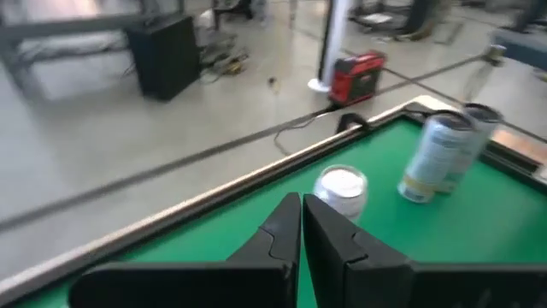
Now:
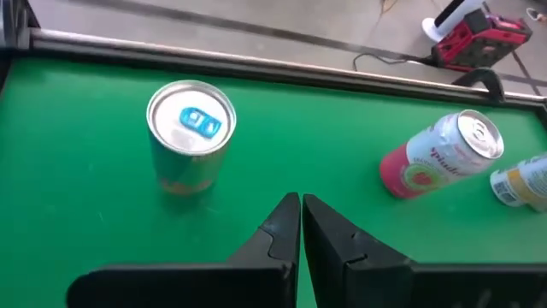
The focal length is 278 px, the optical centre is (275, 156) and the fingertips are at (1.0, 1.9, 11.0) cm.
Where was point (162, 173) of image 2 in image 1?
out of view
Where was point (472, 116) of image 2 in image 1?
[334, 169]
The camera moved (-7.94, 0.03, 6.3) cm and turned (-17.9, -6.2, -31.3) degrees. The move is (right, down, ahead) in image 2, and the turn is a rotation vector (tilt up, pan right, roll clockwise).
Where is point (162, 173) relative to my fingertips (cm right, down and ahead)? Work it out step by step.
Match in image 1: out of view, so can't triangulate
Estimated depth ≈ 18.8 cm
Right of the camera = (x − centre x) × depth / focal length = (162 − 275) × 18.8 / 278 = -7.6 cm
Down from the camera = (y − centre y) × depth / focal length = (173 − 156) × 18.8 / 278 = 1.1 cm
Offset = (right, down, depth) − fingertips = (-7.6, 1.1, 18.8) − (1.0, 1.9, 11.0) = (-8.6, -0.8, 7.8) cm
Would the fingertips close on that exact spot? no
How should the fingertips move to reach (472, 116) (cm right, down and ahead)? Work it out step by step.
Match in image 1: (334, 169)
Lens distortion: small
Corrected for the turn = (334, 169) rotated by (17.9, 6.2, 31.3) degrees = (374, 123)
Parallax in x = 374 − 472 = -98 px
Pixels from centre = 374 − 275 = 99 px
Depth = (focal length × move right − pixels from centre × move ahead) / parallax = (278 × (-7.94) − 99 × 6.3) / (-98) = (-2207.32 − 623.7) / (-98) = -2831.02 / (-98) = 28.9 cm
Right of the camera ≈ 20.7 cm
Down from the camera ≈ -4.2 cm
Offset = (right, down, depth) − fingertips = (20.7, -4.2, 28.9) − (1.0, 1.9, 11.0) = (19.7, -6.1, 17.9) cm
Would the fingertips close on that exact spot? no
